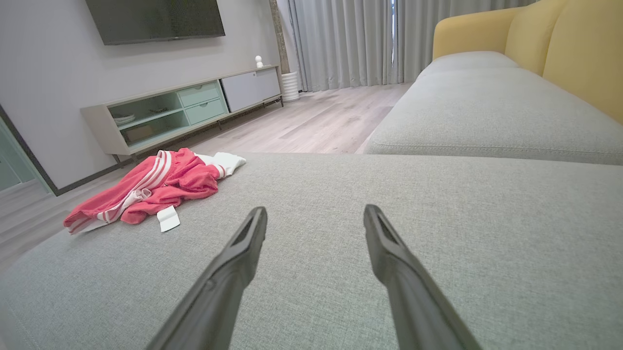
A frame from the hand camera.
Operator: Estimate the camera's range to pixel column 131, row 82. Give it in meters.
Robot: 1.915 m
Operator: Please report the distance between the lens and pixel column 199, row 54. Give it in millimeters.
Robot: 2379 mm
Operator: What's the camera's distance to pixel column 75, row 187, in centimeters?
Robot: 169.3 cm
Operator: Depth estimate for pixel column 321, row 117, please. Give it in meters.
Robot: 2.310 m
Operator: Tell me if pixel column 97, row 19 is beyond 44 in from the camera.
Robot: Yes
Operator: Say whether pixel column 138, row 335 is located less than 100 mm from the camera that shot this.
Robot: No
